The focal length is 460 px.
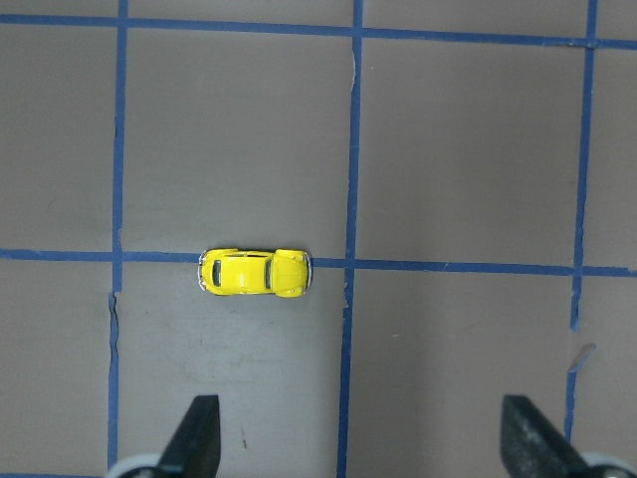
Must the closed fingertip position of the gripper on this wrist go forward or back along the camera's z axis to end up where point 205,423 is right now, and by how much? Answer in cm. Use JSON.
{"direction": "back", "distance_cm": 3.2}

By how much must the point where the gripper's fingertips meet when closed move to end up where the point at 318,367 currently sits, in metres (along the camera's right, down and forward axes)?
(-0.015, 0.077, 0.327)

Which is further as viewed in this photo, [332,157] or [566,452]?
[332,157]

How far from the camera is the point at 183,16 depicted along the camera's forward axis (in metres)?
0.47

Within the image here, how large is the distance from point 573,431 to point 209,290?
1.360 ft

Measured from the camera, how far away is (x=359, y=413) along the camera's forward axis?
489 millimetres

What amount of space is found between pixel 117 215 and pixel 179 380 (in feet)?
0.60

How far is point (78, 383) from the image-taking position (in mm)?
481

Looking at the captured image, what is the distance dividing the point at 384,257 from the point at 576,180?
0.22m

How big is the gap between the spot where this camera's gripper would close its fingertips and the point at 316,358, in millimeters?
333

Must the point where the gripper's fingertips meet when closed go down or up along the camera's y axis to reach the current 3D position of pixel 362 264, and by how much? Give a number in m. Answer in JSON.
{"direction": "up", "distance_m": 0.033}

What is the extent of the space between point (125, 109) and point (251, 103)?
5.05 inches

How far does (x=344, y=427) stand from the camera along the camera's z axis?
0.49m

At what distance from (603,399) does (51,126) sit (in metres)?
0.65

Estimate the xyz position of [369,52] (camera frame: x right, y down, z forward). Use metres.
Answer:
(0.050, -0.195, 0.477)

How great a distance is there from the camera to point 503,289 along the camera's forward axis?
19.22 inches

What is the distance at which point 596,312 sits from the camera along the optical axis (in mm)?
491

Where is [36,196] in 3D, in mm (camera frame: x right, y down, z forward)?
(-293, -45, 474)

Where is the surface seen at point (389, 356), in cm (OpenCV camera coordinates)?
(7.2, 12.2, 48.8)

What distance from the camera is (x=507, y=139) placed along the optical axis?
1.586 feet

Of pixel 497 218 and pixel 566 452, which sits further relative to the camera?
pixel 497 218

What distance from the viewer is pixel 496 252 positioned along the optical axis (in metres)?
0.49

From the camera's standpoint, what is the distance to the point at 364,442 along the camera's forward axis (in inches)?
19.30

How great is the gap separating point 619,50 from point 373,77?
0.26 meters
